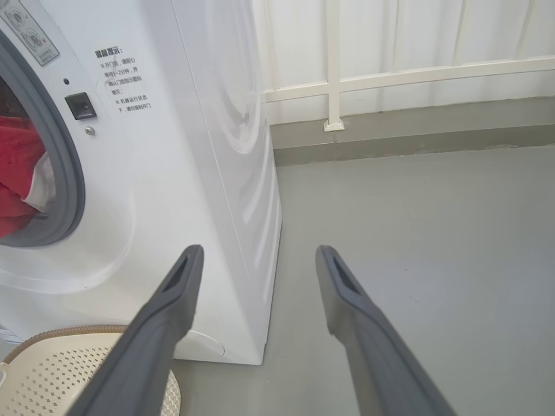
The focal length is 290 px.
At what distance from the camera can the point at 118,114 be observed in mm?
205

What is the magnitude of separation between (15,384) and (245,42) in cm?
60.7

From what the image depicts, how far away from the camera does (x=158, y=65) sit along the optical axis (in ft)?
0.607

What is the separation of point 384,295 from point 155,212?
1.449ft

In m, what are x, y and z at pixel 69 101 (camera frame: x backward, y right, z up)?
(-0.219, -0.176, 0.090)

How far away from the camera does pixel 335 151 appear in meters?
0.910

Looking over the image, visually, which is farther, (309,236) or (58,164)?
(309,236)

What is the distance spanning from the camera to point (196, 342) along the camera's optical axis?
409 millimetres

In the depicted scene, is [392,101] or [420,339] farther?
[392,101]

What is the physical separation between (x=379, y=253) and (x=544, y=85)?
87.5 cm

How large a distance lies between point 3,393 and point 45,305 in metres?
0.134

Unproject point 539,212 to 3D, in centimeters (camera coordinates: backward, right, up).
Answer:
(-64.8, 56.6, -0.9)

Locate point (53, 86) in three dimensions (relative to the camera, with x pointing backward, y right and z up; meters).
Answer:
(-0.213, -0.187, 0.101)

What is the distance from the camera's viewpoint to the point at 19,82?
0.689 ft

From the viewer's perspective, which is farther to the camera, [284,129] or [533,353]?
[284,129]

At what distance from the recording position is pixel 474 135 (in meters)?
0.859

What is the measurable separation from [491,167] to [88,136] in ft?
3.074

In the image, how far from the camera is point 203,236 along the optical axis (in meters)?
0.274

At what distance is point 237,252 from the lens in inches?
13.20

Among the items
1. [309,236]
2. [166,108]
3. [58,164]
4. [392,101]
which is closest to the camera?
[166,108]

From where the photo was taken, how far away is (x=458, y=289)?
20.69 inches

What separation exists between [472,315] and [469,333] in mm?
36

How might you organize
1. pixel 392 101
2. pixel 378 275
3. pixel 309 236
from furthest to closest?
pixel 392 101 > pixel 309 236 > pixel 378 275
